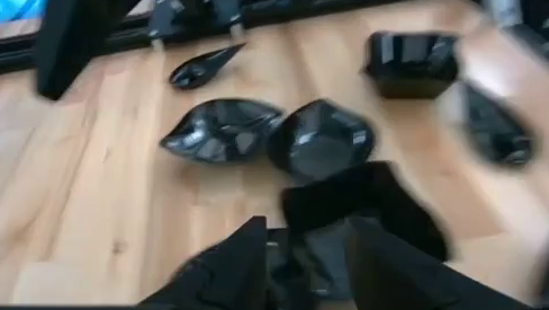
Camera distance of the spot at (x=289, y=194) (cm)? 26.2 cm
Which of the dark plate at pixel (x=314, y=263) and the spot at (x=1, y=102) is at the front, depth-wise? The dark plate at pixel (x=314, y=263)
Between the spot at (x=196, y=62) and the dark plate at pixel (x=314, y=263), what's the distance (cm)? 29.0 cm
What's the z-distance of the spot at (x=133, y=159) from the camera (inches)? 13.7 in
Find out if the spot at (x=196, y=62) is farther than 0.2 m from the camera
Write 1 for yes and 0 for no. 1
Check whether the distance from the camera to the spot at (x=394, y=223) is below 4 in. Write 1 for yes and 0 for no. 0
